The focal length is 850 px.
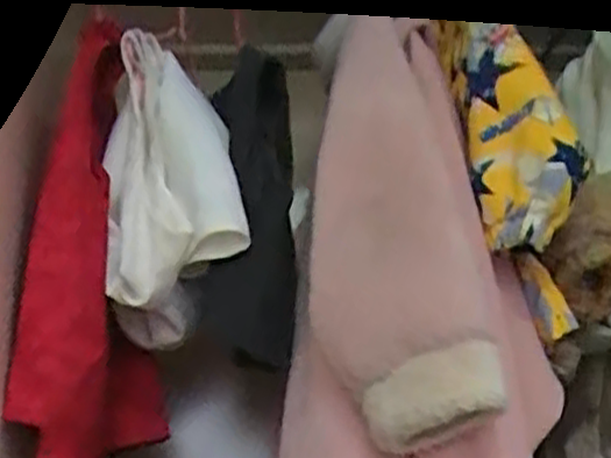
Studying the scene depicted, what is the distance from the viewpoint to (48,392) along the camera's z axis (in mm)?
777

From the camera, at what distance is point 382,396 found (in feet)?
2.109

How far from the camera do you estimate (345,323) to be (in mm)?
672

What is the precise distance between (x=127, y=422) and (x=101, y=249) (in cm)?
20.0

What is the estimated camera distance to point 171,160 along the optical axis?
2.846 feet

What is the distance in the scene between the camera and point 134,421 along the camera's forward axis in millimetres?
915

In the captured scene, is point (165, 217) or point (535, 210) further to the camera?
point (165, 217)

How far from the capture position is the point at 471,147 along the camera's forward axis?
0.789 metres

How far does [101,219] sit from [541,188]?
43.0 centimetres

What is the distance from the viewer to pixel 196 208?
0.836 metres

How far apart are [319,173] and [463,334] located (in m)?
0.232

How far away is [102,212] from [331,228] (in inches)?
10.44

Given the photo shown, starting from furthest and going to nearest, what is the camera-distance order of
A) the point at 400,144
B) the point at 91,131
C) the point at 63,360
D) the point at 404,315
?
1. the point at 91,131
2. the point at 63,360
3. the point at 400,144
4. the point at 404,315

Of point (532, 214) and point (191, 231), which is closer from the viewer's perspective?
point (532, 214)

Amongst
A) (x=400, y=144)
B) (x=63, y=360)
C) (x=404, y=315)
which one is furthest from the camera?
(x=63, y=360)

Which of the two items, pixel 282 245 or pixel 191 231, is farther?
pixel 282 245

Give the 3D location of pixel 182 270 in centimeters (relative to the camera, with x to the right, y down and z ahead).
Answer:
(-12.2, 4.1, 84.0)

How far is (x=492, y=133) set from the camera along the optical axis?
781mm

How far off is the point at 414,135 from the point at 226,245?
0.215 metres

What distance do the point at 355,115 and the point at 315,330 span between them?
203 millimetres

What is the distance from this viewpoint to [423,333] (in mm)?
619

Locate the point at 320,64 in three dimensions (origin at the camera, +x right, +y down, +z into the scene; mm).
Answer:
(15, -166, 854)

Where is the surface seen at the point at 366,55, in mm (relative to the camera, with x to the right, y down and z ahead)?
(58, -165, 806)
